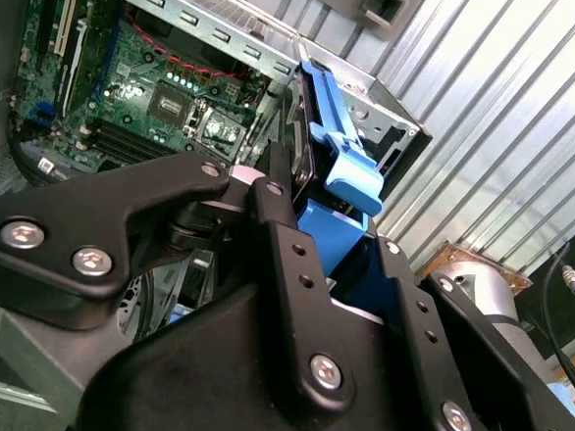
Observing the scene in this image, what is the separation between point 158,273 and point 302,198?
0.416 metres

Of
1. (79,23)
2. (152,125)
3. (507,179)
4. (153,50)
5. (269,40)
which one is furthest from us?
(507,179)

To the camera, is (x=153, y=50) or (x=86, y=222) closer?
(x=86, y=222)

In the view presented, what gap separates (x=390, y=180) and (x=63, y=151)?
0.375m

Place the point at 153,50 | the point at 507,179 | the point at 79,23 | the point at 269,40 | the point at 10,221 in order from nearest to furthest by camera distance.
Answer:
1. the point at 10,221
2. the point at 269,40
3. the point at 79,23
4. the point at 153,50
5. the point at 507,179

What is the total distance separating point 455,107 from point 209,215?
424 millimetres

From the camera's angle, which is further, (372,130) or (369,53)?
(369,53)

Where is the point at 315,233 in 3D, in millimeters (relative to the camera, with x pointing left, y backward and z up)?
(-9, -128, -6)

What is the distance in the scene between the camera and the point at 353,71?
0.413 m

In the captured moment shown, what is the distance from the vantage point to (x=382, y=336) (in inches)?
3.56

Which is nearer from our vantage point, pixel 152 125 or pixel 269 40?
pixel 269 40

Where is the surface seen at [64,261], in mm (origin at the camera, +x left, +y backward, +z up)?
(37, -63, -8)

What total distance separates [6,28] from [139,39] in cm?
11.9

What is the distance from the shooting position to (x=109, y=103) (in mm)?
419

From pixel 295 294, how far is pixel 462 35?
42.9 cm

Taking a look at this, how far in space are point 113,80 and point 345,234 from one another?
375mm

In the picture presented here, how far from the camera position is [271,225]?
0.309 ft

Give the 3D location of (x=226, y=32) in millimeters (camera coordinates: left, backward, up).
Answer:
(39, -243, 116)

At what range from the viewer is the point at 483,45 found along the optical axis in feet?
1.351

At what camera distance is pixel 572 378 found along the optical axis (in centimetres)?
52.0

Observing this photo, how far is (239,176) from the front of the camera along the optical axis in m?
0.123

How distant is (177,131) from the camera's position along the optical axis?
43.8cm

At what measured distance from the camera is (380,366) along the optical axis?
0.267 feet
